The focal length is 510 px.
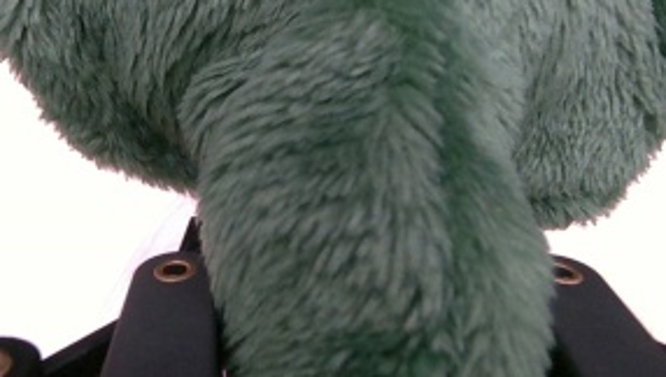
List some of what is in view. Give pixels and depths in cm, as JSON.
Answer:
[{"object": "toy", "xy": [369, 264], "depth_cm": 6.2}]

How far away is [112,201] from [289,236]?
0.199 meters

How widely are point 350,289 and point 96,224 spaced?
0.204m

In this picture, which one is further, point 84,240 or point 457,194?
point 84,240

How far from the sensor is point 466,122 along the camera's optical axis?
6.7 centimetres

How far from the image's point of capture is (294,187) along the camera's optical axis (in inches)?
2.53

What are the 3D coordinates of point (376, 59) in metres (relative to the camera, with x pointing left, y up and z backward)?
(-0.005, 0.017, -0.065)

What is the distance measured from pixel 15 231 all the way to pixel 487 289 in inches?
9.12

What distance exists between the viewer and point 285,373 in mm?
64

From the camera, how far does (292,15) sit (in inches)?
2.62

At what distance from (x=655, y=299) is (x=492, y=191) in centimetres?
25.0

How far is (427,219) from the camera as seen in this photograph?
63 millimetres

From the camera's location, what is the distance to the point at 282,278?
2.53 inches

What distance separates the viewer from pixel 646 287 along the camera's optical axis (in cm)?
26.8

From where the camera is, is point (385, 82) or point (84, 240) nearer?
point (385, 82)

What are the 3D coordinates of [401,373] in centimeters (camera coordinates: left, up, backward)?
(-0.8, -2.1, -6.1)

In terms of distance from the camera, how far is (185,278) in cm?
8.1
